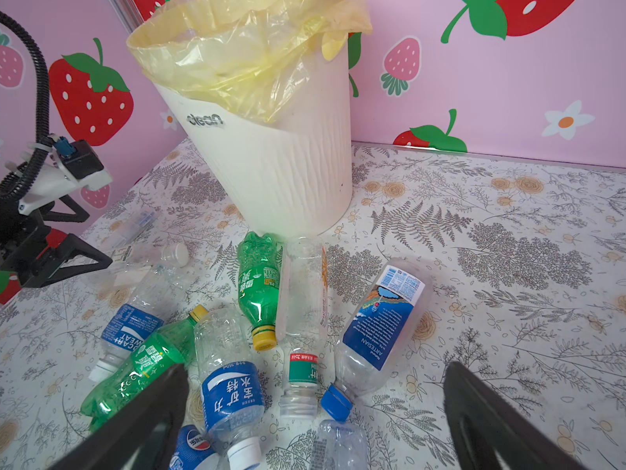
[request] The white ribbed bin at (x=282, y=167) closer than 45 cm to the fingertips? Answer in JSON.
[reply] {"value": true}
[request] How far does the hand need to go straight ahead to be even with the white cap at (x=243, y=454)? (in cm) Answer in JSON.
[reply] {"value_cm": 7.5}
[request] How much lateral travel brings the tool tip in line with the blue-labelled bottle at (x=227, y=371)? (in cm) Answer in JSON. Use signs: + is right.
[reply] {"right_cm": -9.4}
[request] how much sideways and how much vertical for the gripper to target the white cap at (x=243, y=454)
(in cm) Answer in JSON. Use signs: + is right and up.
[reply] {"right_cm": -6.8, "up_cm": -21.0}
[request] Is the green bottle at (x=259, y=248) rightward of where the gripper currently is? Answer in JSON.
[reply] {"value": false}
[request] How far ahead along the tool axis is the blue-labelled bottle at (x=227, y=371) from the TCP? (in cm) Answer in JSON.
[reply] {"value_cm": 13.1}
